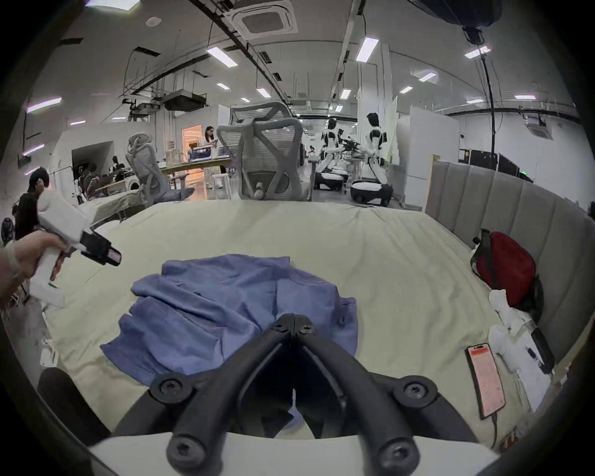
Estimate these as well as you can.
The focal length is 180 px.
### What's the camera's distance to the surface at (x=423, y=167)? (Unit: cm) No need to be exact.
~230 cm

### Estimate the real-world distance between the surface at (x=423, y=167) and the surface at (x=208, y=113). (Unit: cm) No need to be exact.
~732 cm

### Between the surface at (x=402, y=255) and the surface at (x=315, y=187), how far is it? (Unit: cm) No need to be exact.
~327 cm

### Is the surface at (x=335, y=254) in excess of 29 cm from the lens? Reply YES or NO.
YES

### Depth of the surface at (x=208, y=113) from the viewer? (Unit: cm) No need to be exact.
~522 cm

